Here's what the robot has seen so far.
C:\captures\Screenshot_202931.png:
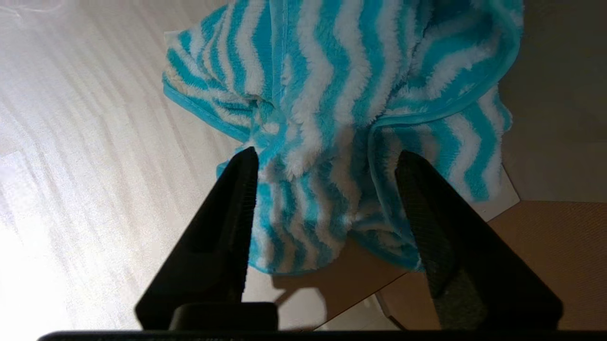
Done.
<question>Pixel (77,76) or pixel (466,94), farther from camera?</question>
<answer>Pixel (77,76) is deeper.</answer>
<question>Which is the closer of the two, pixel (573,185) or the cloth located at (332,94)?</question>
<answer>The cloth located at (332,94) is the nearer one.</answer>
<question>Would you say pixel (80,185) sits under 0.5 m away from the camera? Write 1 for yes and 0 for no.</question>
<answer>1</answer>
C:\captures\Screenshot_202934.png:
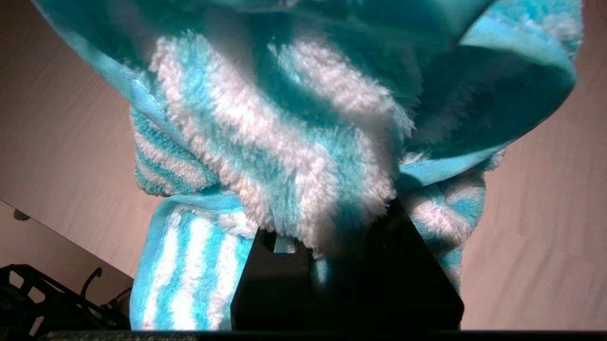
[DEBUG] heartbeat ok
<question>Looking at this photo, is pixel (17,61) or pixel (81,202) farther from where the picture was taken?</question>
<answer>It's pixel (17,61).</answer>
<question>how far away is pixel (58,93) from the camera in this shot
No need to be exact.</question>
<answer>About 0.35 m from the camera.</answer>
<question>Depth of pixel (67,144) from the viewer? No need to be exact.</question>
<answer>I'd say 0.33 m.</answer>
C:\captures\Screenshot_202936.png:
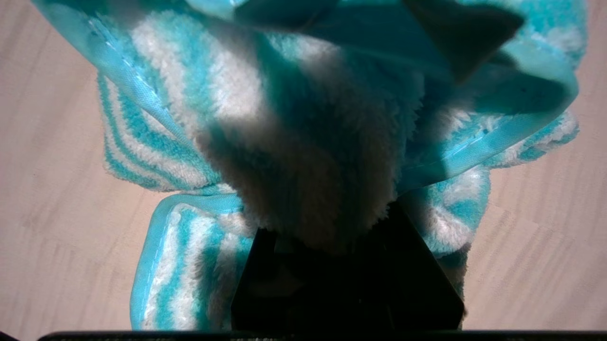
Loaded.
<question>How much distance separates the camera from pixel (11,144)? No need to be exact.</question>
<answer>Approximately 0.15 m.</answer>
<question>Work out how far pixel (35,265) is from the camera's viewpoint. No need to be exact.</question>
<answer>Maybe 0.15 m.</answer>
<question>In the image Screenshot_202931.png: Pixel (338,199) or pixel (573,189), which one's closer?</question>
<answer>Pixel (338,199) sits closer.</answer>
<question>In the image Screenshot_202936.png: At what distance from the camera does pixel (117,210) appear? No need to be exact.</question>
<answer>About 0.15 m from the camera.</answer>
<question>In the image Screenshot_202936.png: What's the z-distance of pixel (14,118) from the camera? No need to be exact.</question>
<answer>Roughly 0.15 m.</answer>
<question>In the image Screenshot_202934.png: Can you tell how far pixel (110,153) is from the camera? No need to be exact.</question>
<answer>Pixel (110,153) sits about 0.31 m away.</answer>
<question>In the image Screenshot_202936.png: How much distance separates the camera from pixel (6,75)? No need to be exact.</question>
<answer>0.15 m.</answer>
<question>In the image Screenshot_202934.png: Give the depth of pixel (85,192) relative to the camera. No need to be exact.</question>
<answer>Roughly 0.31 m from the viewpoint.</answer>
